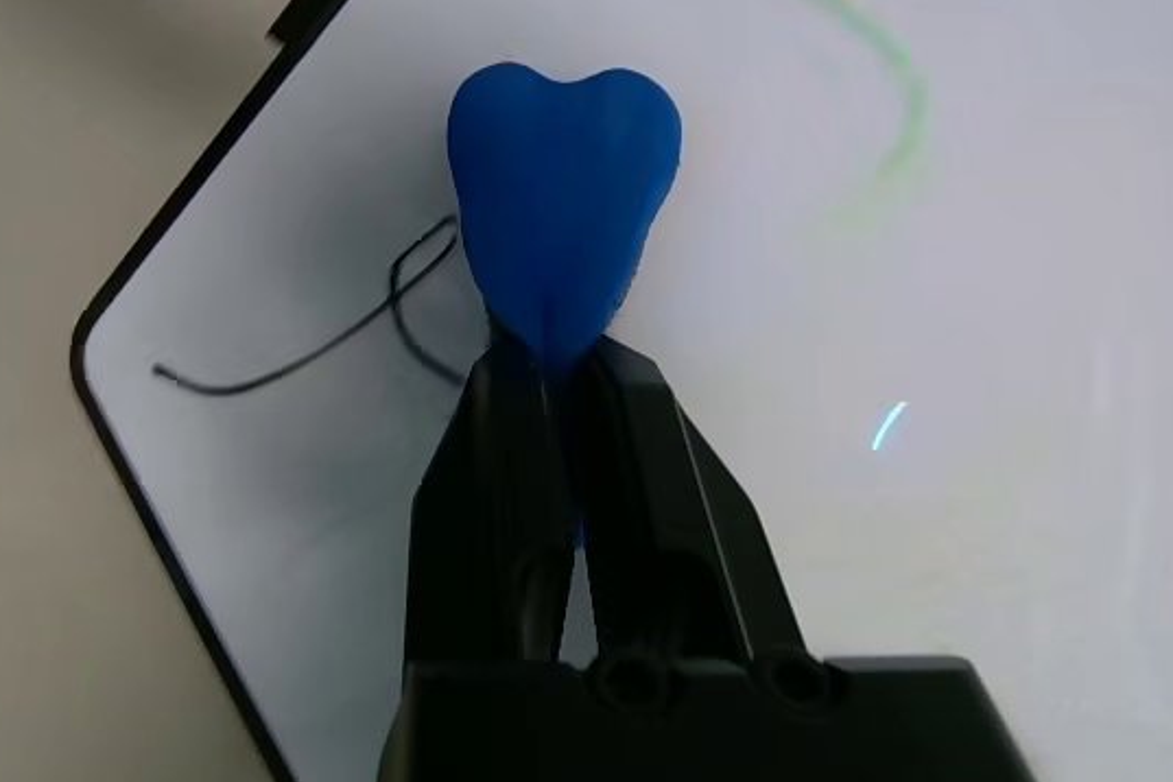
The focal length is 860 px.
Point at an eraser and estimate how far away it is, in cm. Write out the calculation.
Location: (564, 202)
Endpoints: (554, 374), (567, 82)
Apparent size = sqrt((567 - 554)**2 + (374 - 82)**2) = 292 px
Real size ~ 4.1 cm
Depth = focal length * real size / apparent size = 860 * 4.1 / 292 = 12.1 cm
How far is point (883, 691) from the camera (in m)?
0.067
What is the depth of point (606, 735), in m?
0.062
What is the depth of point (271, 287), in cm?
18.2
